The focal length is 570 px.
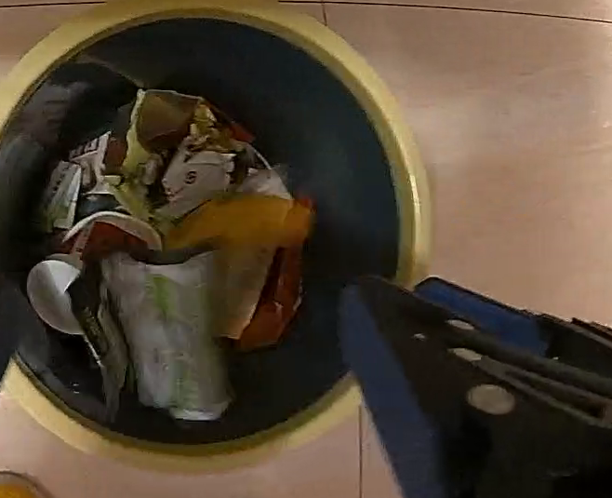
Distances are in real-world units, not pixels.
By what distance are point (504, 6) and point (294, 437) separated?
607 millimetres

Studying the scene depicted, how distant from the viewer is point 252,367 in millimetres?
398

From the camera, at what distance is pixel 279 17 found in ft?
0.865

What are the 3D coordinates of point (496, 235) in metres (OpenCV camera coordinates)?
(0.230, -0.008, 0.668)

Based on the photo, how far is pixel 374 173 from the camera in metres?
0.320

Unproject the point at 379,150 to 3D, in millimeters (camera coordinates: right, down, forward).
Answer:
(40, -52, 305)

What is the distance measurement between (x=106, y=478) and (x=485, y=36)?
647mm

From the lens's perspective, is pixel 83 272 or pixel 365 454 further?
pixel 365 454

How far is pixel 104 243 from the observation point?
0.358 metres

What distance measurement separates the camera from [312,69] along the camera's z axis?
0.970ft

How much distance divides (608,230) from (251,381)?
2.056 ft

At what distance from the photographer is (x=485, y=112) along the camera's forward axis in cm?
65.5

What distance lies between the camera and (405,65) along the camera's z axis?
1.983ft

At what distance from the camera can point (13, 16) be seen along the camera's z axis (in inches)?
17.17

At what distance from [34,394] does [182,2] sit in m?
0.204

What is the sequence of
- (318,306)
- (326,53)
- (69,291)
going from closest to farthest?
(326,53)
(69,291)
(318,306)

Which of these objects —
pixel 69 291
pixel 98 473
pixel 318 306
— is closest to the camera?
pixel 69 291

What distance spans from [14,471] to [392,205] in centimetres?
42.1

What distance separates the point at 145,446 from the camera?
0.271 m

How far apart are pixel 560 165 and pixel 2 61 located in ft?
2.222

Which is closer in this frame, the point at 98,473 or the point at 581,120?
the point at 98,473

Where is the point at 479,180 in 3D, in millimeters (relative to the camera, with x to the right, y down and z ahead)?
(206, -73, 653)

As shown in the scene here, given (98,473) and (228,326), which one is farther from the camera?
(98,473)
